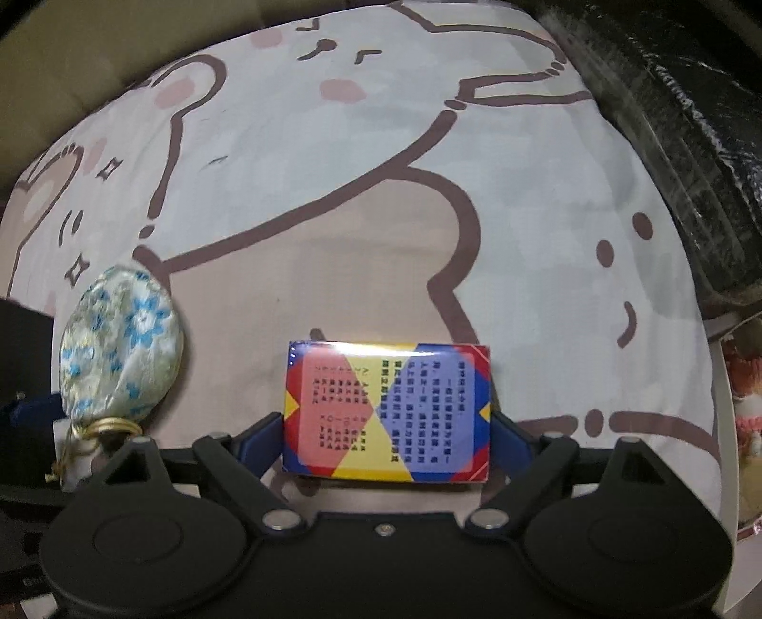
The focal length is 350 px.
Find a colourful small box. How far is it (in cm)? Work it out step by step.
Location: (369, 411)
Endpoints: (284, 409), (489, 414)
Span in pixels = sqrt((489 - 284)^2 + (414 - 409)^2) = 205 px
Physical span ≈ 8.0 cm
Distance = focal length * physical span / span in pixels = 350 * 8.0 / 205 = 13.7 cm
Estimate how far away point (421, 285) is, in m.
0.18
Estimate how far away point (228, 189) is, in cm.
19.7
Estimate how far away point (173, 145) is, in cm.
21.3
